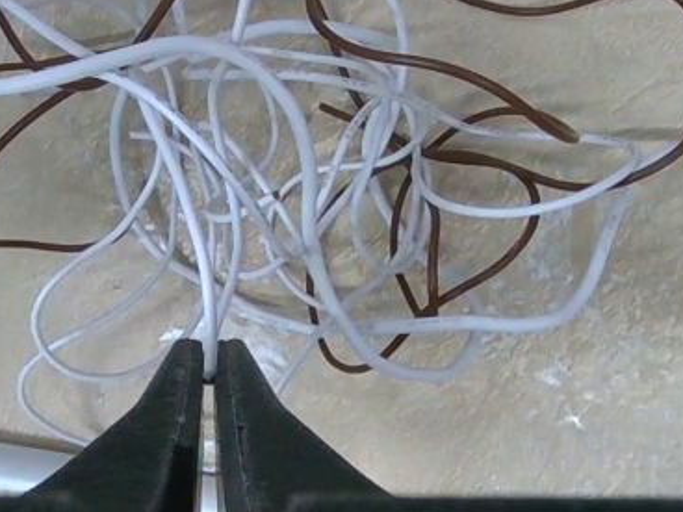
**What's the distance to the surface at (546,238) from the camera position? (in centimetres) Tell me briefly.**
Measured from the camera, the surface at (546,238) is 20.4 cm away.

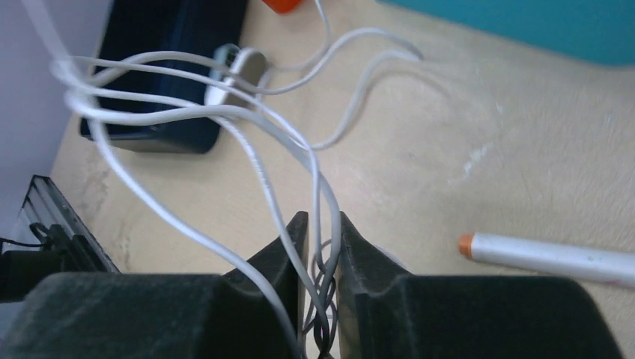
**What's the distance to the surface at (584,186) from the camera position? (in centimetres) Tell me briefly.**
Measured from the camera, the surface at (584,186) is 14.6 cm away.

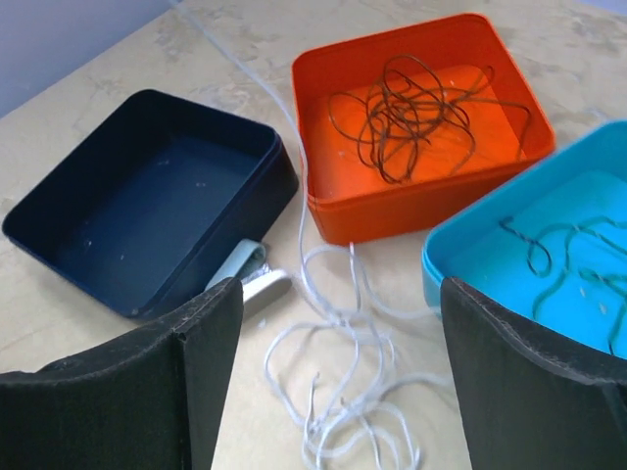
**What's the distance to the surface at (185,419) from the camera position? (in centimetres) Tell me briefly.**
Measured from the camera, the surface at (185,419) is 9.7 cm away.

